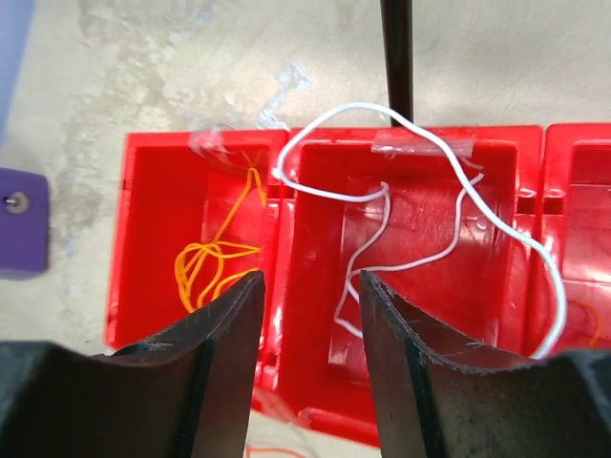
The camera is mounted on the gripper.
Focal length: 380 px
### From the camera's view, which way should the gripper move to get away from the purple block @ column 24, row 190: right or left?
right

### Which thirds line could the purple block @ column 24, row 190 reach without crossing the centre of the frame: right or left?
left

